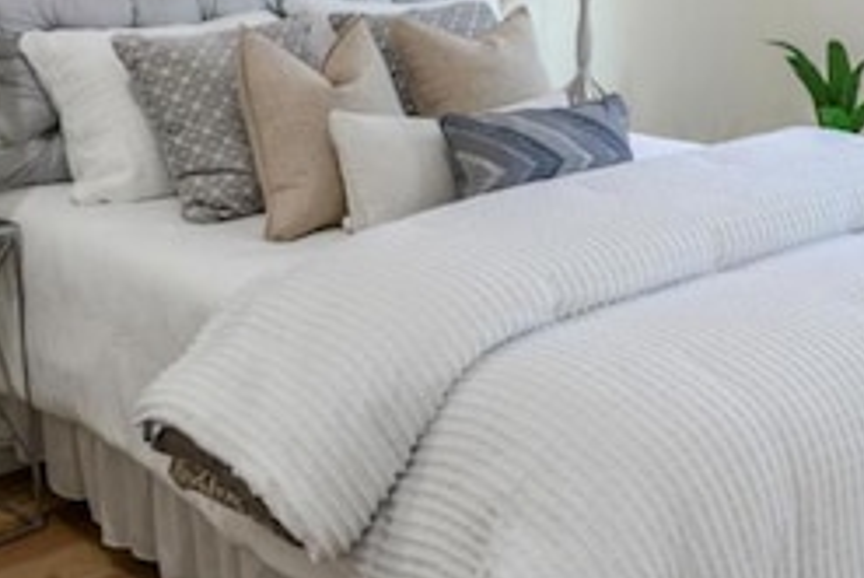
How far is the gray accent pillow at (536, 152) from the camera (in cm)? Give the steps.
Edges: (446, 157), (630, 131)
Actual span ~ 37.0 cm
Span in the image = sqrt((630 - 446)**2 + (157 - 131)**2) = 186 px
Focal length ~ 1490 px
Depth = focal length * actual span / span in the image = 1490 * 37.0 / 186 = 296.4 cm
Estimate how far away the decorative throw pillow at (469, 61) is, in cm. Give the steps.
Edges: (395, 63), (544, 64)
Actual span ~ 33.3 cm
Span in the image = sqrt((544 - 395)**2 + (64 - 63)**2) = 149 px
Depth = focal length * actual span / span in the image = 1490 * 33.3 / 149 = 333.0 cm
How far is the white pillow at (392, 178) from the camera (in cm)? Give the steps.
Edges: (338, 169), (452, 169)
Actual span ~ 22.4 cm
Span in the image = 452 - 338 = 114 px
Depth = focal length * actual span / span in the image = 1490 * 22.4 / 114 = 292.8 cm
